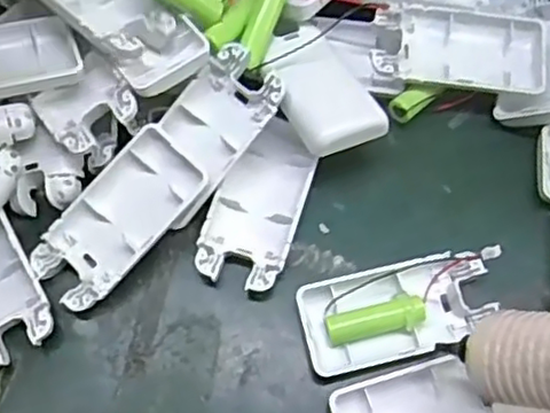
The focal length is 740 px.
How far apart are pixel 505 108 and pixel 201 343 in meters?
0.21

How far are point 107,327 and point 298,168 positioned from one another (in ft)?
0.42

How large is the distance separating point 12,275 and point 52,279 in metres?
0.02

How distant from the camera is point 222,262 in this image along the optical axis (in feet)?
1.24

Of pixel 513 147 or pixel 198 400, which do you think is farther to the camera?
pixel 513 147

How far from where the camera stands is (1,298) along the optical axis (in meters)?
0.37

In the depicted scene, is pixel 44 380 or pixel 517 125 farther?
pixel 517 125

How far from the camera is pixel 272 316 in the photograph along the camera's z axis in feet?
1.23

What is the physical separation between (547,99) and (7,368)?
315mm

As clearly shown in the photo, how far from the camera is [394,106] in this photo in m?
0.40

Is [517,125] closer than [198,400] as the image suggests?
No

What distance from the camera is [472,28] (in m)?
0.41

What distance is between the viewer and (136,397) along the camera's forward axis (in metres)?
0.36

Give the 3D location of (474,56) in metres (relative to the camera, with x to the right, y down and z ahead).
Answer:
(0.112, -0.083, 0.410)

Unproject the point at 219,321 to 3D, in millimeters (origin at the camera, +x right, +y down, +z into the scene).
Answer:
(-28, 58, 372)

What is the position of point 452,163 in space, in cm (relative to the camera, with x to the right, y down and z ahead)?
(9.8, -2.4, 40.8)

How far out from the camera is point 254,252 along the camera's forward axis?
1.251 feet

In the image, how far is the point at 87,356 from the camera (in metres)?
0.36

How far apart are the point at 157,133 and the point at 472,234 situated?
0.573ft

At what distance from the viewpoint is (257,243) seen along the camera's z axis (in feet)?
1.26

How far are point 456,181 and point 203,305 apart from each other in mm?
153
